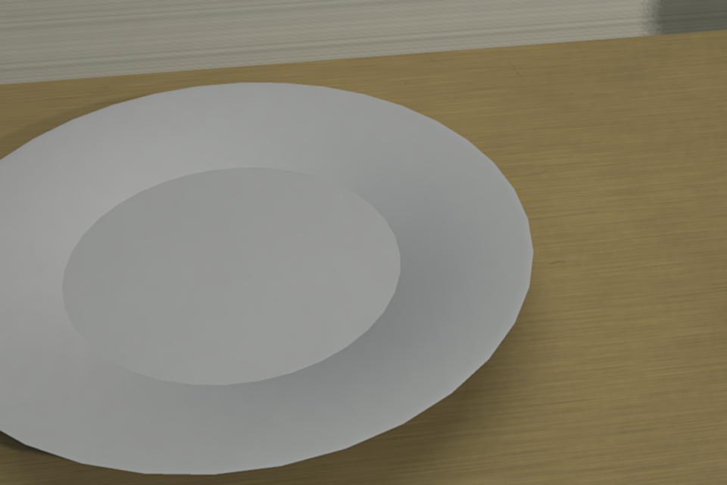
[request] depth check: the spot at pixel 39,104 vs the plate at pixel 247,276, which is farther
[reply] the spot at pixel 39,104
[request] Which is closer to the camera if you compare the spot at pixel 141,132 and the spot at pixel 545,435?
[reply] the spot at pixel 545,435
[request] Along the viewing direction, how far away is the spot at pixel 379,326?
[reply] 0.310m
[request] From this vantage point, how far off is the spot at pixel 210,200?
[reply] 0.364m
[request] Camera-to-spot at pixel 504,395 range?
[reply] 0.294m
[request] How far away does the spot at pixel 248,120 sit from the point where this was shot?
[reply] 0.392m
